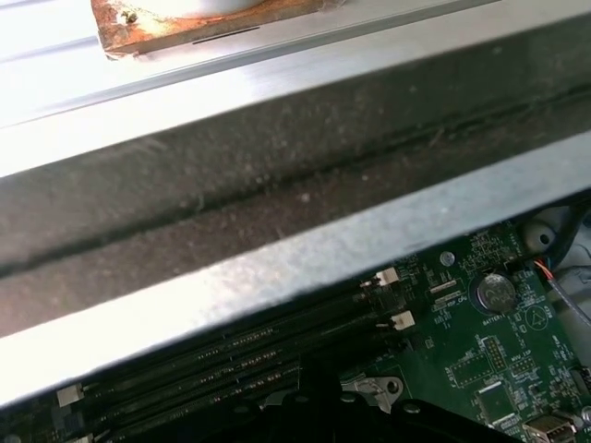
### Could you estimate how far the spot at pixel (253, 339) is from the camera (inches)? Number only.
7

### Which one is closer to the lens, the spot at pixel (532, 314) or the spot at pixel (258, 46), in this image?
spot at pixel (532, 314)

### Would the spot at pixel (339, 13) be more than 21 inches from the camera in this shot? Write 1 for yes and 0 for no.
0

### How far is the spot at pixel (548, 409) from me, looking through this camera (inches)? Number only.
7

### Measure how far the spot at pixel (548, 409) and the spot at pixel (444, 311) are from each other. Report lengths in inches. Number only.
3

### Compute the norm of the vector from the spot at pixel (552, 395) to the spot at pixel (253, 339). Report lengths in inches. Number only.
6

### How far is the spot at pixel (532, 314) away from the spot at pixel (258, 46) (inches)? Number only.
9

### Can you tell how far the spot at pixel (444, 311) is from the camera (inches)? Number only.
7

